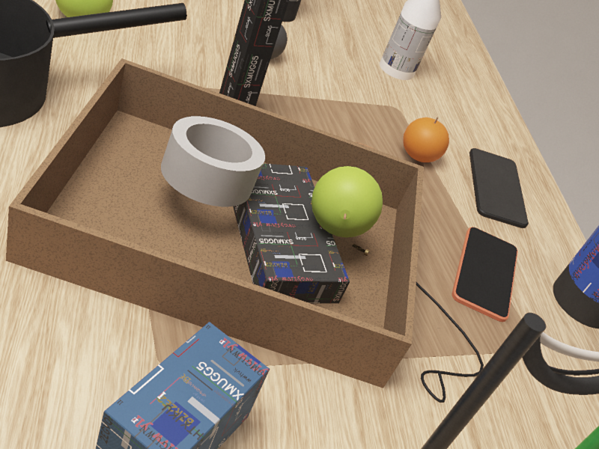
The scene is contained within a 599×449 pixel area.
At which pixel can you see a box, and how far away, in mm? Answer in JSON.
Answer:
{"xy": [289, 238], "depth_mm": 824}

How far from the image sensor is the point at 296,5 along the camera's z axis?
4.153 feet

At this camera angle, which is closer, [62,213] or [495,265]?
[62,213]

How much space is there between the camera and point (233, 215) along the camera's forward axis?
880mm

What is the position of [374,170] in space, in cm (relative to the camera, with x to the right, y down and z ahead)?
(9.5, -6.9, 95.1)

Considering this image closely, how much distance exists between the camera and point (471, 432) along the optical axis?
0.757m

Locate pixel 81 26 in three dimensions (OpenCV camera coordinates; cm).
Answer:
(-26.5, -24.1, 90.7)

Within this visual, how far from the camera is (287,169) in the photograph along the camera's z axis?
91.2cm

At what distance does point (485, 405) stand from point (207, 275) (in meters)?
0.329

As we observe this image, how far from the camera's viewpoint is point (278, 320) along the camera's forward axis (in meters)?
0.726

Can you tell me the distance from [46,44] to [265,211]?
317 mm

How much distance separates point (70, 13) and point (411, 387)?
69.8 cm

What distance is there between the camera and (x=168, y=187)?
0.882 metres

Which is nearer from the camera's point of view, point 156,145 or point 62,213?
point 62,213

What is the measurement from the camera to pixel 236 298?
716 millimetres

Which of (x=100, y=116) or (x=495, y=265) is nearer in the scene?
(x=100, y=116)

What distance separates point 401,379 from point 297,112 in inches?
18.13

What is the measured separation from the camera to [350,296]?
841mm

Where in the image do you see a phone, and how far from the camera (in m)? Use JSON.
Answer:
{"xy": [497, 188], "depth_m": 1.084}
